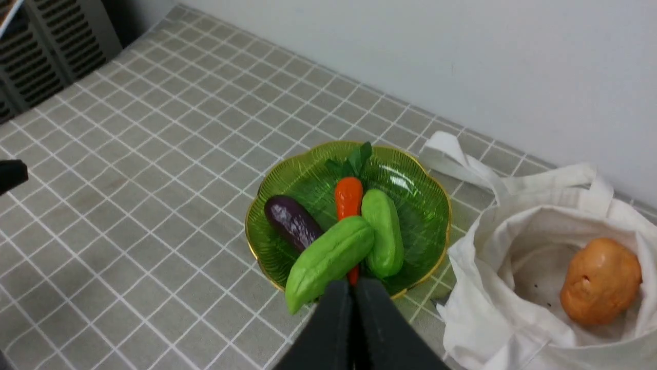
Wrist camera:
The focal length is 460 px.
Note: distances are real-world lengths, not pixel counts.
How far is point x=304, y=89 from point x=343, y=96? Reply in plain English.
About 7.2 cm apart.

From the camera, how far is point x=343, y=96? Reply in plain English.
The depth is 78.5 cm.

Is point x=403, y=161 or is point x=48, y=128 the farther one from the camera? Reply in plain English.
Probably point x=48, y=128.

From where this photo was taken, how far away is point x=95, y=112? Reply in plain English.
79.2 cm.

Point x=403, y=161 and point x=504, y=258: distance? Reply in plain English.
18.9 cm or so.

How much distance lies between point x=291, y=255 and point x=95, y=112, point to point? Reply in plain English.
Somewhere around 46.3 cm.

